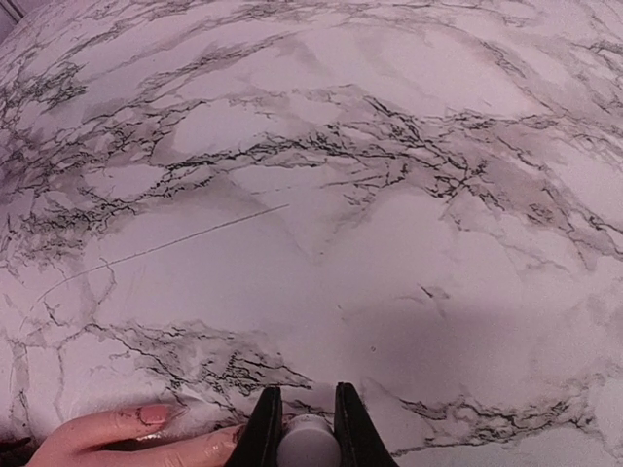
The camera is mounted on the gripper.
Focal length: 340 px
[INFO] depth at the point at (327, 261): 154 millimeters
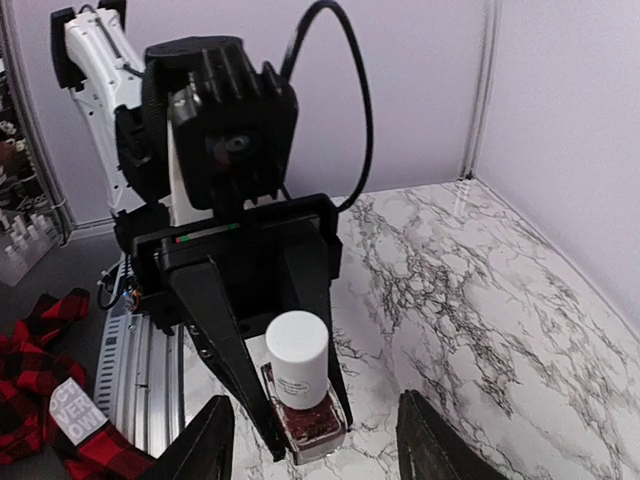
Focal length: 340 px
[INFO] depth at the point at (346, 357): 431 millimeters
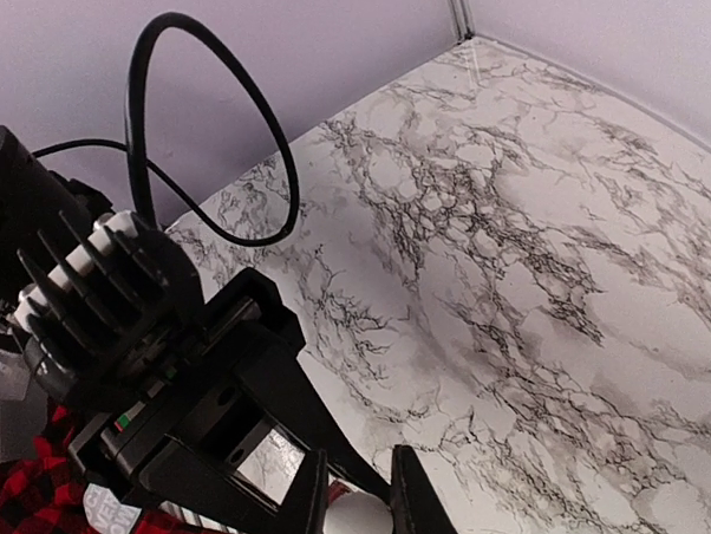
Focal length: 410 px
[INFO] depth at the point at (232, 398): 133 millimeters
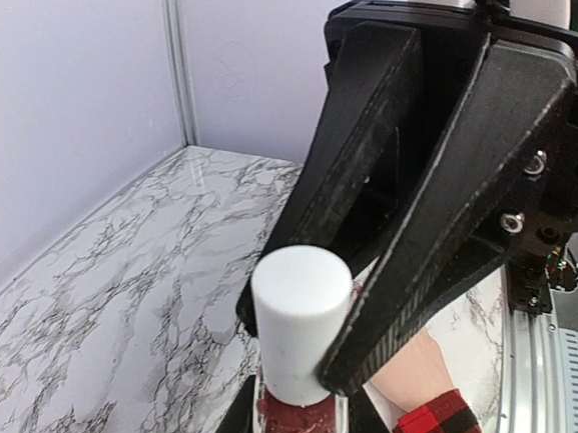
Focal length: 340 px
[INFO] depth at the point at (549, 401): 261 millimeters
